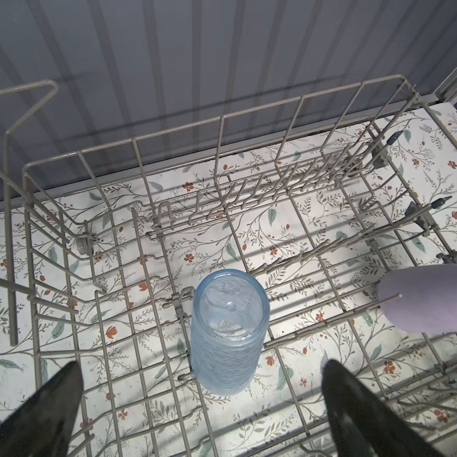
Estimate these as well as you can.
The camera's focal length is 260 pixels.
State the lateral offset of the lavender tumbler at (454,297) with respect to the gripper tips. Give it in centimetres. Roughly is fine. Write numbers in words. Right by twenty-six centimetres.
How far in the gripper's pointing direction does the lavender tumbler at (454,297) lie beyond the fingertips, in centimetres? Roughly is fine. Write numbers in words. Fourteen centimetres.
